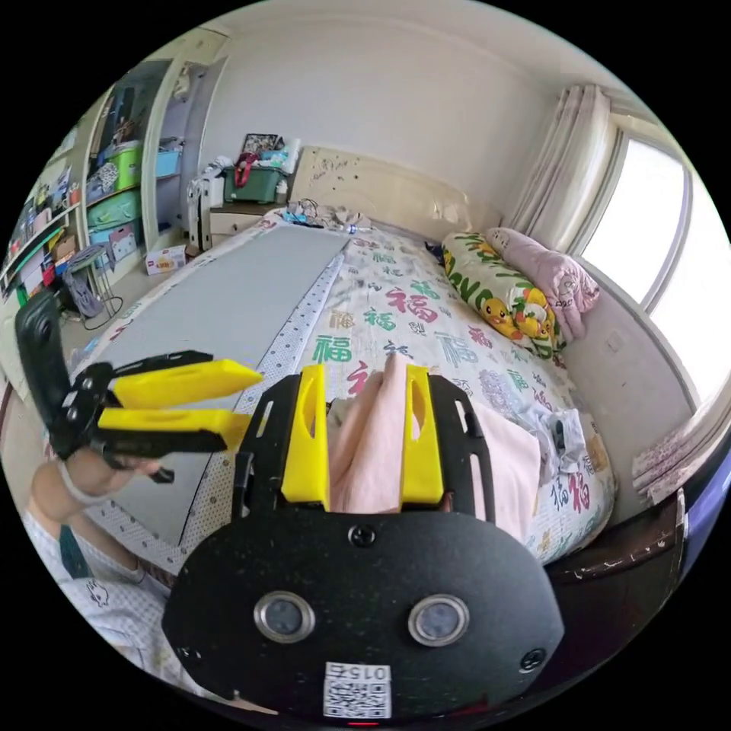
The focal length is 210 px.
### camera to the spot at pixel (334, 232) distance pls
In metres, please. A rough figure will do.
1.38 m

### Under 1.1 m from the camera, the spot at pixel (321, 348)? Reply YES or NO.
YES

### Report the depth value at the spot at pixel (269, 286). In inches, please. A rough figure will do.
27 in

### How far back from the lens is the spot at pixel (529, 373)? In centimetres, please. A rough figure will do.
89 cm

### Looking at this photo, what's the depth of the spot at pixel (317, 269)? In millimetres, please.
880 mm

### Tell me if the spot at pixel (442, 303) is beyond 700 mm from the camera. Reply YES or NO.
YES

